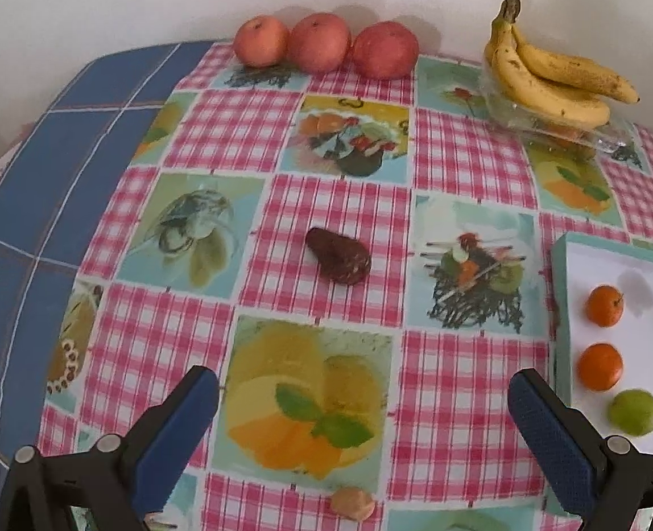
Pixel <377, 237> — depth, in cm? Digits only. 27.7
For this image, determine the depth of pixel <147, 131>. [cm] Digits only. 34.4
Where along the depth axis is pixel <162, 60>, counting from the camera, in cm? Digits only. 41.8
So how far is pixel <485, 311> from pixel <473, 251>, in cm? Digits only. 5.2
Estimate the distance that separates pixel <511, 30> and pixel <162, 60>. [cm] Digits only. 46.7
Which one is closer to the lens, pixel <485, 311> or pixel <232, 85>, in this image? pixel <485, 311>
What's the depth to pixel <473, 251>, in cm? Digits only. 26.9
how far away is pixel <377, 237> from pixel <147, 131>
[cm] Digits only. 29.1
